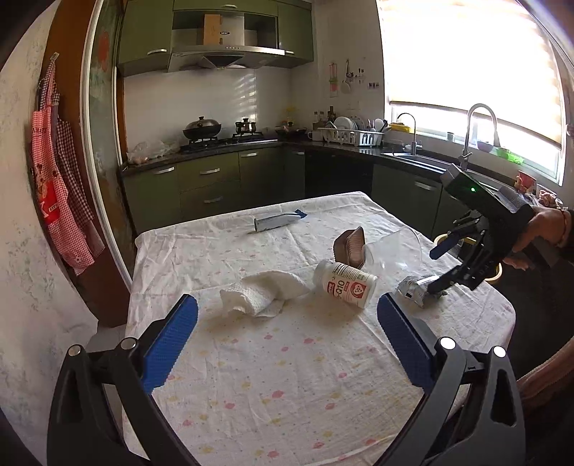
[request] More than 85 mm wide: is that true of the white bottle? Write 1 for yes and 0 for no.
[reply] 0
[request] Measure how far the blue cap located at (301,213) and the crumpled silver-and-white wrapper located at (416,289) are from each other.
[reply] It comes to 320 mm.
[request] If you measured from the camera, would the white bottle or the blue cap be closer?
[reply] The white bottle, by the look of it.
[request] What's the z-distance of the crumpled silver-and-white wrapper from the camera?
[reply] Roughly 267 mm.
